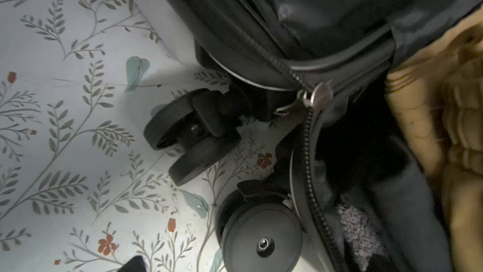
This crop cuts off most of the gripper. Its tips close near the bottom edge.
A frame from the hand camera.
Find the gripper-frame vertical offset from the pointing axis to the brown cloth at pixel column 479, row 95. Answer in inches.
2.4 up
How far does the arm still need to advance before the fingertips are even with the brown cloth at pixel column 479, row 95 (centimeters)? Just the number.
3.0
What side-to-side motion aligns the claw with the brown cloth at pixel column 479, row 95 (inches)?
3.8 to the right
